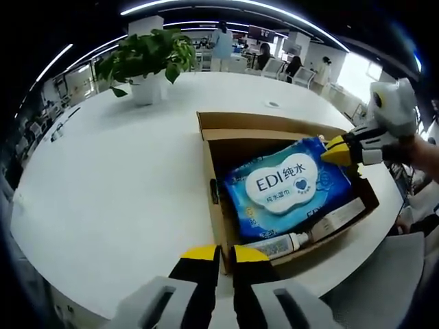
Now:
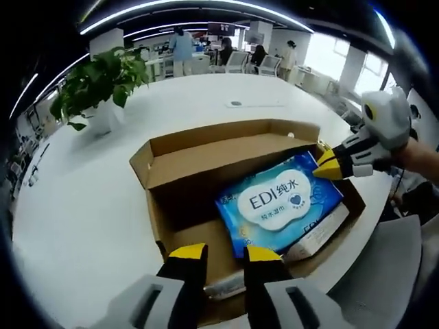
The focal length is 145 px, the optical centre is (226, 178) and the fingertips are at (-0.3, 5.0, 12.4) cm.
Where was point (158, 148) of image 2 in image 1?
[205, 122]
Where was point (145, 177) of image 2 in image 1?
[201, 132]
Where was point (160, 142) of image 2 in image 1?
[207, 117]
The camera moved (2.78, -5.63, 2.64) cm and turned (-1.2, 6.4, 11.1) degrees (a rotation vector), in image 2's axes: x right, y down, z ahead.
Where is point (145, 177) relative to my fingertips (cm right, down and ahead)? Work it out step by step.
Same point in image 1: (201, 132)
Lens distortion: noticeable, but triangulation still works here
Without the rotation = (201, 132) rotated by (1.2, -6.4, -11.1) degrees = (175, 135)
Parallax in y = 135 − 177 = -42 px
Pixels from centre = 135 − 178 = -43 px
Depth = (focal length × move down − pixels from centre × move ahead) ÷ parallax = (145 × (-5.63) − (-43) × 2.64) ÷ (-42) = (-816.35 − (-113.52)) ÷ (-42) = -702.83 ÷ (-42) = 16.7 cm
Right of the camera ≈ -10.5 cm
Down from the camera ≈ -0.1 cm
From the fingertips = (right, down, depth) − fingertips = (-10.5, -0.1, 16.7) − (-0.3, 5.0, 12.4) = (-10.2, -5.1, 4.3) cm
Would closing now pinch that exact spot? no
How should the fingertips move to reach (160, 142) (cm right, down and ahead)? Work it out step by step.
Same point in image 1: (207, 117)
Lens distortion: too large to triangulate
Estimated depth ≈ 26.5 cm
Right of the camera ≈ -13.2 cm
Down from the camera ≈ -7.3 cm
From the fingertips = (right, down, depth) − fingertips = (-13.2, -7.3, 26.5) − (-0.3, 5.0, 12.4) = (-12.9, -12.3, 14.1) cm
Would closing now pinch that exact spot? no
